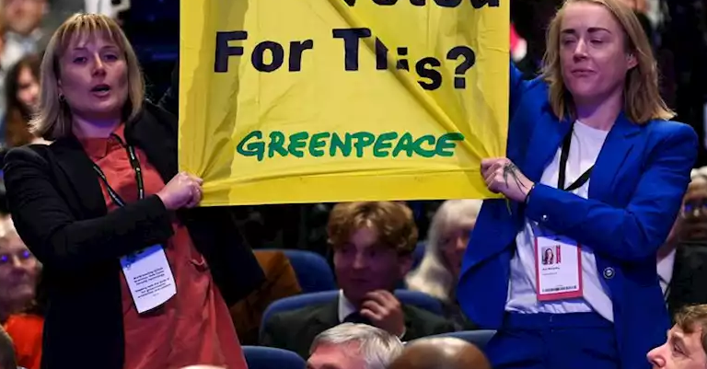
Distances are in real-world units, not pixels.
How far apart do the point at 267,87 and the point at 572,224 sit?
92 cm

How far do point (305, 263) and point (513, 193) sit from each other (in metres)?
4.28

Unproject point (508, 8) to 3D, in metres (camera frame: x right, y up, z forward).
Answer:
(0.38, 0.44, 8.37)

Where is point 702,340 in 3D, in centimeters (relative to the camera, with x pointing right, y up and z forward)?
(82, -37, 791)

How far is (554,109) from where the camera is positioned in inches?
333

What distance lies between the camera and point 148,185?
28.3 ft

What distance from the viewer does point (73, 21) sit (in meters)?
8.53

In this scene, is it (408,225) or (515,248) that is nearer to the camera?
(515,248)

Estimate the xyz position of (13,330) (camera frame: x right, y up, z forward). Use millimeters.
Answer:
(-1066, -459, 10550)

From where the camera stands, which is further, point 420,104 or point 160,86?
point 160,86

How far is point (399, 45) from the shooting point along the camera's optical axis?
337 inches

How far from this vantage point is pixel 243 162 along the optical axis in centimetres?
852

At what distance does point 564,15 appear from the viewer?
8380 mm

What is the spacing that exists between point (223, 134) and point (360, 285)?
2656 millimetres

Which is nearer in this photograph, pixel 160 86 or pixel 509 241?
pixel 509 241

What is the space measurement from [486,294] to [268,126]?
0.70 meters

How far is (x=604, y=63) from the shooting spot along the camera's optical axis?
27.1 feet

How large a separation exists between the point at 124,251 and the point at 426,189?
2.56ft

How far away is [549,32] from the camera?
8.53 m

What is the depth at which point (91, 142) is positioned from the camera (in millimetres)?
8617

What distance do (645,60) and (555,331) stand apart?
28.3 inches
